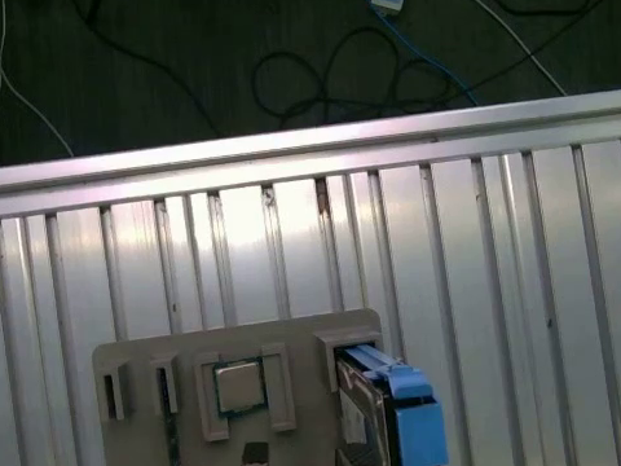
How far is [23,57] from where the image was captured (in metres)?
1.196

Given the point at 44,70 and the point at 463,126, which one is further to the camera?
the point at 44,70

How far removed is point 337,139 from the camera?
391 mm

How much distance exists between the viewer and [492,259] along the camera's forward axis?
40.1 cm

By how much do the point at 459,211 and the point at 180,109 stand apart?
96.9 cm

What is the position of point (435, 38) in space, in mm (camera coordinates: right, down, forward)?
(304, -476, 1317)

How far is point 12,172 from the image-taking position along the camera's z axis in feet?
1.185

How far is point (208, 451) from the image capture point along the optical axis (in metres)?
0.350

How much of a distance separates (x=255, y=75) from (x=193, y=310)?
0.986m

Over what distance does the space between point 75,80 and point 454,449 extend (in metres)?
1.182

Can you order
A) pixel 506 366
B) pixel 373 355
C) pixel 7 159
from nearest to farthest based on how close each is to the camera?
1. pixel 373 355
2. pixel 506 366
3. pixel 7 159

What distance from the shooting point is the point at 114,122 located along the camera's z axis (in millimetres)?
1205

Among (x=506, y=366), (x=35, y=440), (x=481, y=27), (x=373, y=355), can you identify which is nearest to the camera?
(x=373, y=355)

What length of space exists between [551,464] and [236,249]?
28.7 cm

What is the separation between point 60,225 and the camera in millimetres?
363

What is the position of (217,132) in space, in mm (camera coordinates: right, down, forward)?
(-222, -239, 1232)

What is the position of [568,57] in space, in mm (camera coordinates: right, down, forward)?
(642, -435, 1356)

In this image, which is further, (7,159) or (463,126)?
(7,159)

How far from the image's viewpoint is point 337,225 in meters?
0.386

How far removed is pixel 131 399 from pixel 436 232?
25.6 centimetres

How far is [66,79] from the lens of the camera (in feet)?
3.942

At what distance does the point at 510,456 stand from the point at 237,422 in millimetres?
207

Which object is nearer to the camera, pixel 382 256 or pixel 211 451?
pixel 211 451
